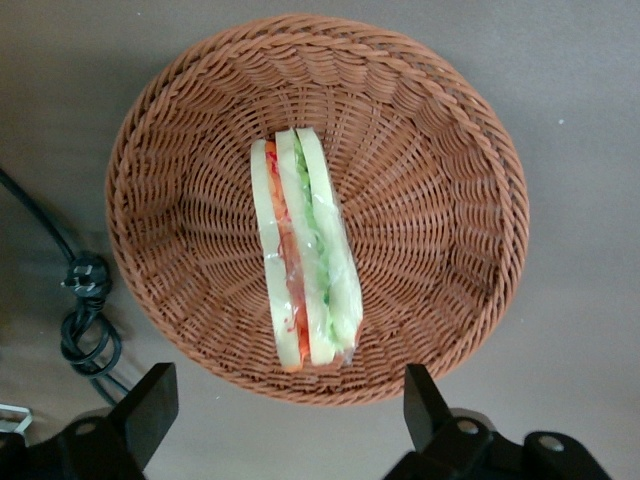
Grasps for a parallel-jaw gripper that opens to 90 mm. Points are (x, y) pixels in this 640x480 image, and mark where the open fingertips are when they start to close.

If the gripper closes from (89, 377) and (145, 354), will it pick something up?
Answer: No

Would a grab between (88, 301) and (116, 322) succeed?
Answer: No

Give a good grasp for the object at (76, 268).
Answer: [[59, 305], [116, 315]]

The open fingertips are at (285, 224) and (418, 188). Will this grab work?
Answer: No

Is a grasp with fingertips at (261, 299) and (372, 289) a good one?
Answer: Yes

